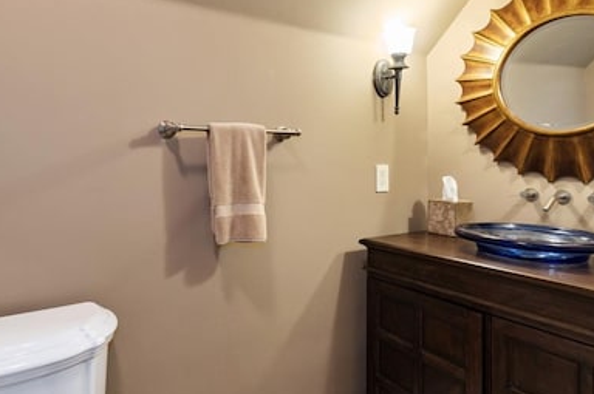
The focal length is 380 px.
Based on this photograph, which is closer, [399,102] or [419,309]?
[419,309]

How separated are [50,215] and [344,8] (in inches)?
53.7

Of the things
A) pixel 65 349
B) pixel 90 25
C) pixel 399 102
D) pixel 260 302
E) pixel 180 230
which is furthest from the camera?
pixel 399 102

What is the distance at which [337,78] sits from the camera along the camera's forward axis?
1.68 m

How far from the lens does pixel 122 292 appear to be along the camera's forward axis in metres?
1.18

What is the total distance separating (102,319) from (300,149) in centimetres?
97

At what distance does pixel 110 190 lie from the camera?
1122 mm

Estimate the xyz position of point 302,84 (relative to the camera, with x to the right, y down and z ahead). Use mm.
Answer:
(9, -475, 1563)

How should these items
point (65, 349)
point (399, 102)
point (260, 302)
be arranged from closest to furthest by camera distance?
point (65, 349), point (260, 302), point (399, 102)

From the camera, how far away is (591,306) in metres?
1.15

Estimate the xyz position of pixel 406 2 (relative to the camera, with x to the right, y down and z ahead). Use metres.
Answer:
(0.45, -0.85, 1.69)

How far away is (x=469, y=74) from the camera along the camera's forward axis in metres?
1.84

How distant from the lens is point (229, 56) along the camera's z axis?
53.1 inches

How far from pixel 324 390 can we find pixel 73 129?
1.48 metres

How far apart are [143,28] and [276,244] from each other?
95 centimetres

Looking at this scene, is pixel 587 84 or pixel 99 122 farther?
pixel 587 84

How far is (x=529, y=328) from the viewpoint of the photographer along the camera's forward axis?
1.26 m

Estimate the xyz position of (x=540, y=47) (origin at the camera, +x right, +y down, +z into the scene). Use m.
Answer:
(0.94, -0.61, 1.66)

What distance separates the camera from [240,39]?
53.9 inches

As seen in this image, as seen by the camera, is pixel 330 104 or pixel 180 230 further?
pixel 330 104

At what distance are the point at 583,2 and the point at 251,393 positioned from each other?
1.91 metres

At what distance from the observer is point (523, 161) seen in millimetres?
1743

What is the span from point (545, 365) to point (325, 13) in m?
1.37
